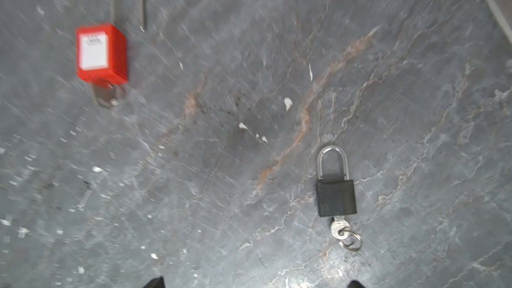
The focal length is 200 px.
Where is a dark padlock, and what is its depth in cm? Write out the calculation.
Location: (336, 193)
Endpoints: (329, 145), (337, 215)
Size in pixels = sqrt((337 - 329)^2 + (215 - 145)^2) = 70 px
Actual size ≈ 6.0 cm
Distance = focal length * actual size / size in pixels = 200 * 6.0 / 70 = 17.1 cm
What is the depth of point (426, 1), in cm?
18.1
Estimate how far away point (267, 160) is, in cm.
19.7
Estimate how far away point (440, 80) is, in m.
0.180
